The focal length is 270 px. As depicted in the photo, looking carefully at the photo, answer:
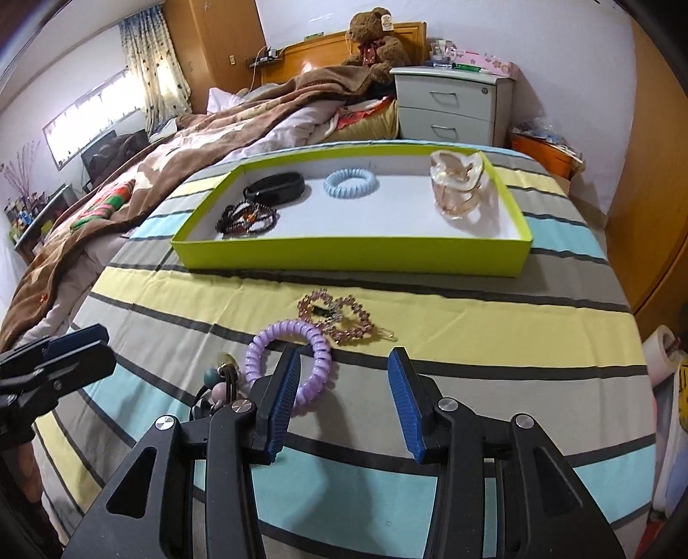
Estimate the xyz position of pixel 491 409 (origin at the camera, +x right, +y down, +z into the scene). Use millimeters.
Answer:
(75, 61, 108)

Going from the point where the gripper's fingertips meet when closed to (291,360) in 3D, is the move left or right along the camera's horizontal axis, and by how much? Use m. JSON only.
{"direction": "left", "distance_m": 0.022}

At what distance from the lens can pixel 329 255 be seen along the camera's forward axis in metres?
0.171

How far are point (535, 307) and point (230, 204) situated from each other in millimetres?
306

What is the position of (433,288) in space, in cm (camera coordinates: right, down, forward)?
(5.8, 0.0, 16.2)

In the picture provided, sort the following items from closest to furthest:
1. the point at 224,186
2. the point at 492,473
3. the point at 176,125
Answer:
the point at 492,473
the point at 224,186
the point at 176,125

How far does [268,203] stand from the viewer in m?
0.250

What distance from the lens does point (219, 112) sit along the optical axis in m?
1.175

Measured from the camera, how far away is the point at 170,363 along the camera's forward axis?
0.508 feet

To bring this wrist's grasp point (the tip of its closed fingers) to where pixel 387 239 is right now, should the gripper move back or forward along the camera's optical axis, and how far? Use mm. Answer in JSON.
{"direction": "forward", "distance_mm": 22}

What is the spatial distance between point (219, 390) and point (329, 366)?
62 mm

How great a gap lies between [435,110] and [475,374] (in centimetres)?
98.1

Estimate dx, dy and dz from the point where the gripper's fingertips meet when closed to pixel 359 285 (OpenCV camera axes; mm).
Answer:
(10, -39, 44)

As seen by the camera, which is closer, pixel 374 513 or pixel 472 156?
pixel 374 513

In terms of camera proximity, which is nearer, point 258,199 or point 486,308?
point 486,308

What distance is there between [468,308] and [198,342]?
0.591ft

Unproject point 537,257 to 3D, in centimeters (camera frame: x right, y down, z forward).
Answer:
(15.0, -2.4, 16.2)

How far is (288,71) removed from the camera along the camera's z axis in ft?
4.756

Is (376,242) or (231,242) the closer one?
(376,242)

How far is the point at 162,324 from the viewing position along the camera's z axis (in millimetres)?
180

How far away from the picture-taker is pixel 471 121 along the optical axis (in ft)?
2.312

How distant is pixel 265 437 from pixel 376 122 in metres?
1.049

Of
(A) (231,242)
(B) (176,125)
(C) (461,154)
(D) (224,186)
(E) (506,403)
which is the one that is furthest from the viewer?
(B) (176,125)

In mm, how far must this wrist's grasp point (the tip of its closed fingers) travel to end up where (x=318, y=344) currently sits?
20

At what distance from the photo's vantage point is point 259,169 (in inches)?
11.24

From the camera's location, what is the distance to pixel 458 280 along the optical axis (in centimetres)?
16.3

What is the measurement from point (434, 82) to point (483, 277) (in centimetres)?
91.0
